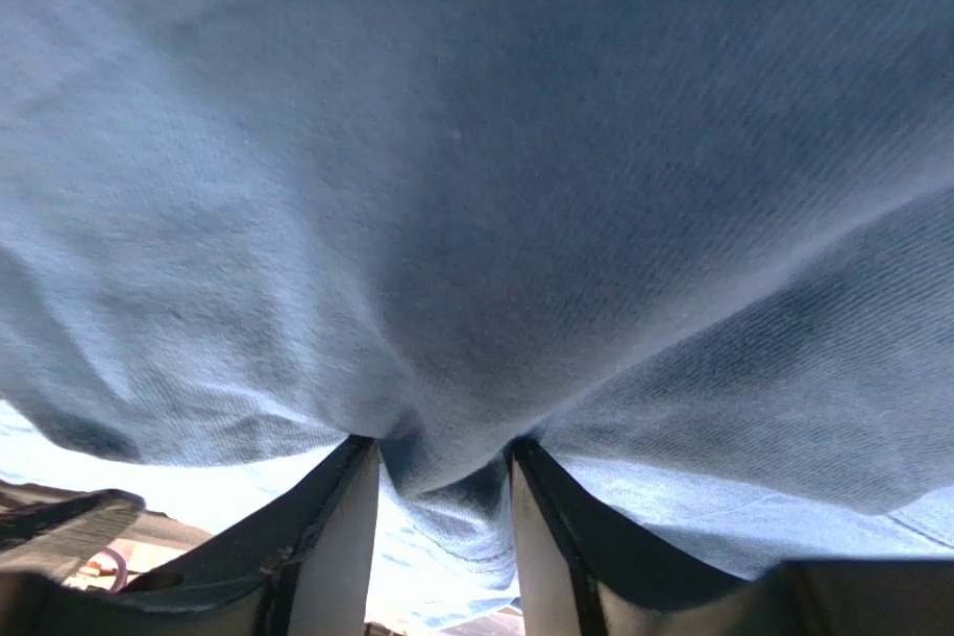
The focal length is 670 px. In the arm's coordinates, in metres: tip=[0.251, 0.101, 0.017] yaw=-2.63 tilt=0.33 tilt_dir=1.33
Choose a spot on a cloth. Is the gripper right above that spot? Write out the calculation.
Cloth: at (689, 236)
Going straight down, the gripper lands at: (440, 445)
Gap right in the image ≈ 0.028 m
Gap up in the image ≈ 0.085 m
Image right, in the arm's axes = (cos(yaw), sin(yaw)) = (cos(-2.63), sin(-2.63)) = (-0.872, -0.490)
Image up, in the arm's axes = (-sin(yaw), cos(yaw)) = (0.490, -0.872)
Move = gap right · image right + gap up · image up = 0.028 · (-0.872, -0.490) + 0.085 · (0.490, -0.872) = (0.017, -0.088) m
Target = tip + move = (0.251, 0.101) + (0.017, -0.088) = (0.268, 0.013) m
Length of the move = √(0.017² + (-0.088)²) = 0.090 m
Lined up (within 0.02 m)? 0.090 ≥ 0.02, so no
